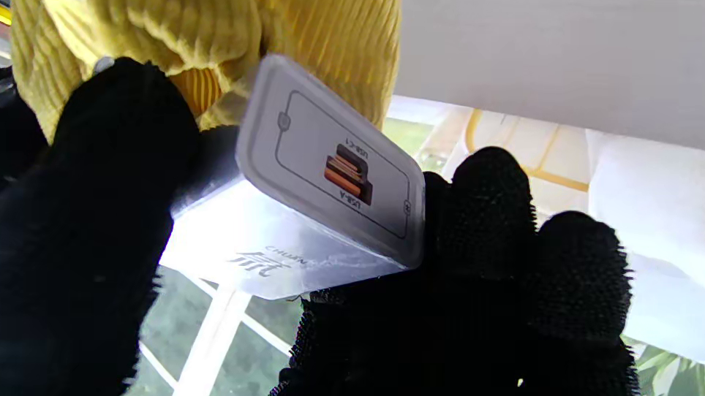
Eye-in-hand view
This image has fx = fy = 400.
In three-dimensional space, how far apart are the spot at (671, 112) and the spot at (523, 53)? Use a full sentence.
The distance from the spot at (671, 112) to the spot at (523, 53) is 14.6 centimeters.
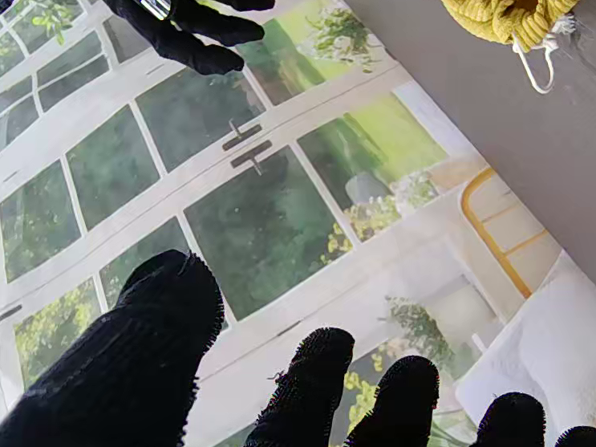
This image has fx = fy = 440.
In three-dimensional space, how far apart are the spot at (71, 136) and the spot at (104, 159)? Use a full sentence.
The distance from the spot at (71, 136) to the spot at (104, 159) is 10.1 centimeters.
